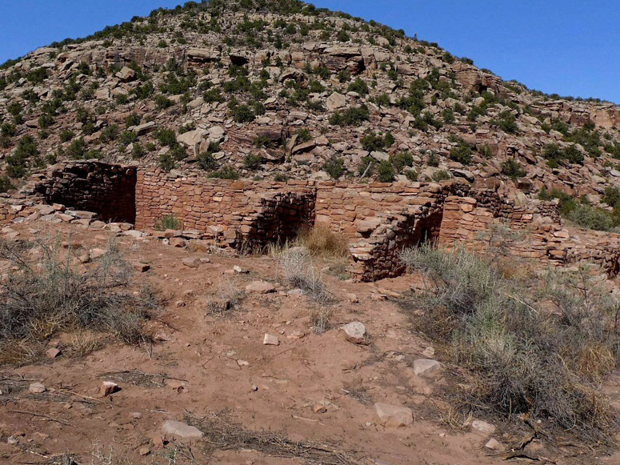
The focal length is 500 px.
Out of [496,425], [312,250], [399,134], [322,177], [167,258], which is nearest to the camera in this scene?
[496,425]

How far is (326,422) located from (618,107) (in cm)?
3922

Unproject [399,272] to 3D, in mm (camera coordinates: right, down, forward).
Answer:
(1504, 671, 8325)

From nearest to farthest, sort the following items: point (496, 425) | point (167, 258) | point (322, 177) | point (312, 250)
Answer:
1. point (496, 425)
2. point (167, 258)
3. point (312, 250)
4. point (322, 177)

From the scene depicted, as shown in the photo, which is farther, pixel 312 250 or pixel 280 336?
pixel 312 250

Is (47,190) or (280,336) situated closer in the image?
(280,336)

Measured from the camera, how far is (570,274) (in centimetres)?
742

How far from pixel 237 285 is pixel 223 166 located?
1382 cm

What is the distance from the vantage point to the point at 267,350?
4.99 m

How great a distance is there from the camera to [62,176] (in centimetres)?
1100

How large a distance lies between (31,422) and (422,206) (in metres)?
7.35

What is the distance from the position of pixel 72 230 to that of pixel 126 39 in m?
27.2

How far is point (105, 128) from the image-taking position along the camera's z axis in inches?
941

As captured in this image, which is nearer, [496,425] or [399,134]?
[496,425]

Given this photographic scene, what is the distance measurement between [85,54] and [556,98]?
107 feet

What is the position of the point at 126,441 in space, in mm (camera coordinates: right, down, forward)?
(-1208, 1379, 3302)

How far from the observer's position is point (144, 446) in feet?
10.6

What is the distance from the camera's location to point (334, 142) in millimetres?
21024

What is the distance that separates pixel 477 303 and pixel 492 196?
5.82 metres

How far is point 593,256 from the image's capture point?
9.00 m

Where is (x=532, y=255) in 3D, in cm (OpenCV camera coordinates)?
(416, 43, 926)

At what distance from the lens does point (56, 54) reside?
103ft

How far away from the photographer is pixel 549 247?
9.27 metres
